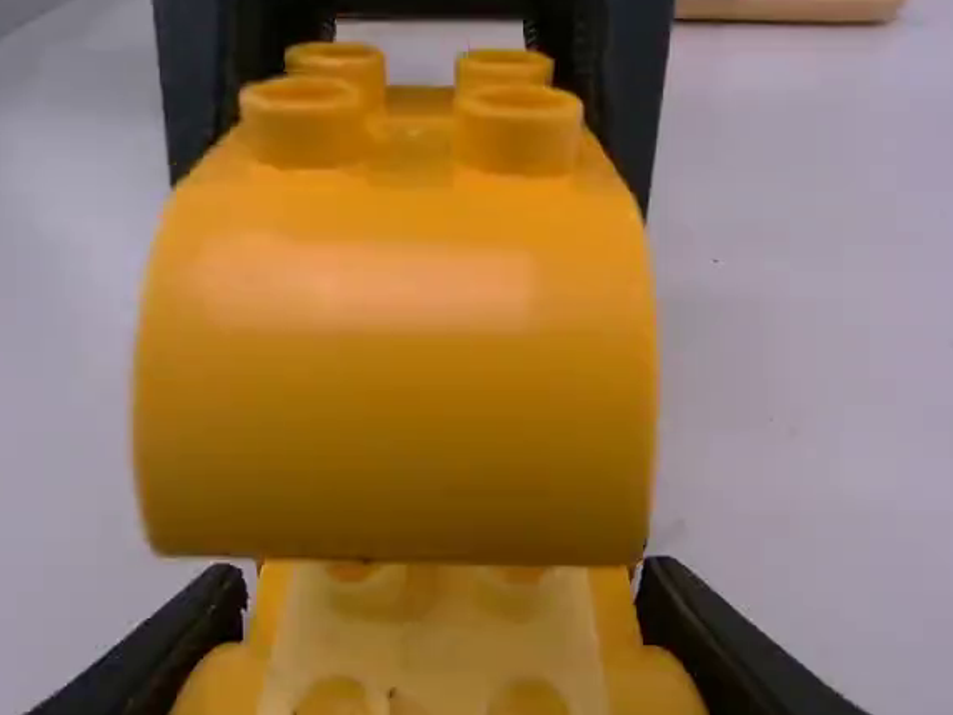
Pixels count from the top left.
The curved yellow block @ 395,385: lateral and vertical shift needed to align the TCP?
The offset is 0.1 inches left and 2.1 inches up.
